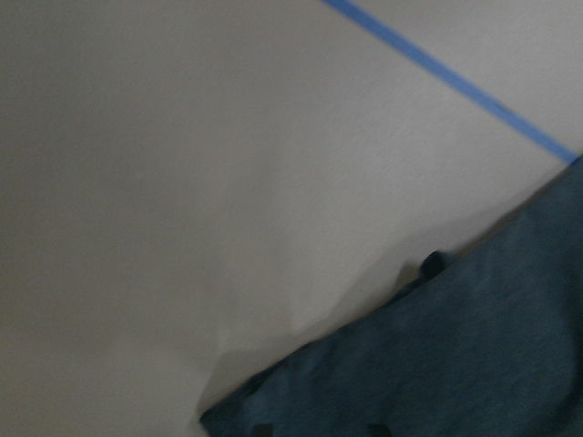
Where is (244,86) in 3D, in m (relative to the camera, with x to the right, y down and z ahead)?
(-0.022, -0.063, 0.199)

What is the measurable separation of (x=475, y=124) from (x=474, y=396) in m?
0.142

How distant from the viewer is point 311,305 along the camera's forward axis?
198mm

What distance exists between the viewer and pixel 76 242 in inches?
7.04

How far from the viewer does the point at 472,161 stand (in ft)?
0.739

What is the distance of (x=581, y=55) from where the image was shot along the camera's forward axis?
9.77 inches

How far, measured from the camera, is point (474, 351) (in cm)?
21.8

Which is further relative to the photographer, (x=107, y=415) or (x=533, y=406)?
(x=533, y=406)

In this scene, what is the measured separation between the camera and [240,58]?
199mm

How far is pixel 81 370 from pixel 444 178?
0.192m

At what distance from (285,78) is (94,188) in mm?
101

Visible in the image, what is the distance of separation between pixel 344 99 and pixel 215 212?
0.085 meters

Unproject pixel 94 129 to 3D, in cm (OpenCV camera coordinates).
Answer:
(-8.6, -4.0, 18.4)

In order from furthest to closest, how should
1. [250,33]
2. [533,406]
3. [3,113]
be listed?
[533,406], [250,33], [3,113]

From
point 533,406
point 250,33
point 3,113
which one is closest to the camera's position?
point 3,113

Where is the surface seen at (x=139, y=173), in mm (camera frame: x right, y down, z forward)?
(-66, -21, 185)

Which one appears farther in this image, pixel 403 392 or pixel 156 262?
pixel 403 392

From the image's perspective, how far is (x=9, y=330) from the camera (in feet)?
0.554

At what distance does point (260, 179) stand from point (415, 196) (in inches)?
3.14

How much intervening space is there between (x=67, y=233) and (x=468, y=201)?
0.633ft

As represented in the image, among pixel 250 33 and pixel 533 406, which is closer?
pixel 250 33

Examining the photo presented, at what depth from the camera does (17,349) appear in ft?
0.555

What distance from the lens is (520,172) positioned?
0.765ft
